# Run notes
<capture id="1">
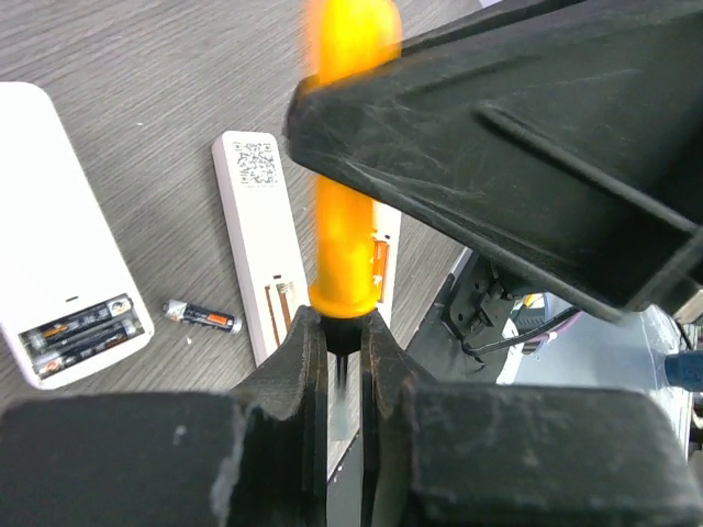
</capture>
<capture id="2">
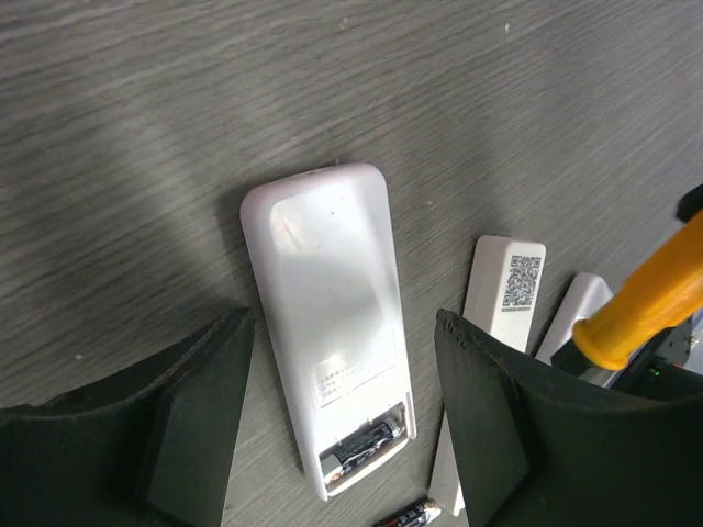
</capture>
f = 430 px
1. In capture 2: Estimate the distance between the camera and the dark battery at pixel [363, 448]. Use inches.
approximately 7.2 inches
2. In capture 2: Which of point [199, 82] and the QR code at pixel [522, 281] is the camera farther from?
the QR code at pixel [522, 281]
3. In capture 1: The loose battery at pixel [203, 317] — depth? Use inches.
approximately 9.2 inches
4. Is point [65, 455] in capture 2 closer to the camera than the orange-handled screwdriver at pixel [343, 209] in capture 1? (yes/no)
yes
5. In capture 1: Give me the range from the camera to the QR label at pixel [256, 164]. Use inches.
approximately 10.0 inches
